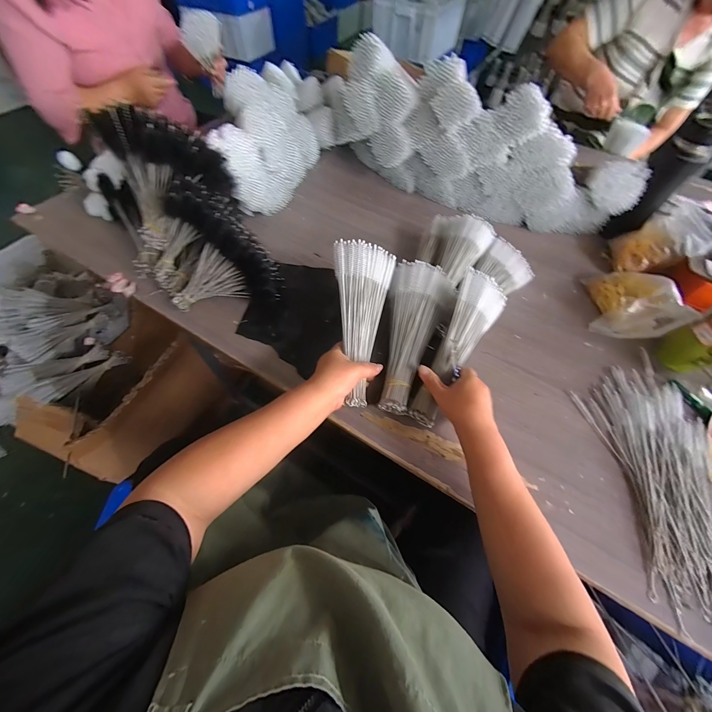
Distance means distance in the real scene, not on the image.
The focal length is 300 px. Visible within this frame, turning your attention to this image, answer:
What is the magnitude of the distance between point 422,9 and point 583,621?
238.4cm

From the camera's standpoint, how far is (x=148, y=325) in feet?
3.115

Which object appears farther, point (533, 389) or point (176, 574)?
point (533, 389)

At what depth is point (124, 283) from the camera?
0.602 meters

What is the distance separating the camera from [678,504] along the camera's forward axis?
0.415 metres

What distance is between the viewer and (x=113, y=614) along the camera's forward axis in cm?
19.3

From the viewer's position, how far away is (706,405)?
0.503 metres

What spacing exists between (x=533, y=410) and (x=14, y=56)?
4.525 ft

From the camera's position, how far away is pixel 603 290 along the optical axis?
2.000 ft

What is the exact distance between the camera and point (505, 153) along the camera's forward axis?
641mm

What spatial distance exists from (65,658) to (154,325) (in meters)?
0.958

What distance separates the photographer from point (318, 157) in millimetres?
863

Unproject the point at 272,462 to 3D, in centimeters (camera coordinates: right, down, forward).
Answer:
(-10.3, 13.2, 37.1)

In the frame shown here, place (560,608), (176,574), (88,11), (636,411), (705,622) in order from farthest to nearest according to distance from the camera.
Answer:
(88,11)
(636,411)
(705,622)
(560,608)
(176,574)

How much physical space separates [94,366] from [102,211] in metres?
0.395

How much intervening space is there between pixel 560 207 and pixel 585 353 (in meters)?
0.353

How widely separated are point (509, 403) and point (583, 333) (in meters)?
0.224

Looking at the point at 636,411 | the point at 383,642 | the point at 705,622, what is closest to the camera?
the point at 383,642

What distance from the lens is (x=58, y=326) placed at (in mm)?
775

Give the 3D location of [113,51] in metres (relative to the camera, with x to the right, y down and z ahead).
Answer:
(-0.657, -0.824, 0.811)

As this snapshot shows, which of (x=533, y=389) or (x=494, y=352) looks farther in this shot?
(x=494, y=352)

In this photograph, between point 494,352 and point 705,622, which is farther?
point 494,352

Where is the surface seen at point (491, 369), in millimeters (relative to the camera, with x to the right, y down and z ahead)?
(254, 26, 563)
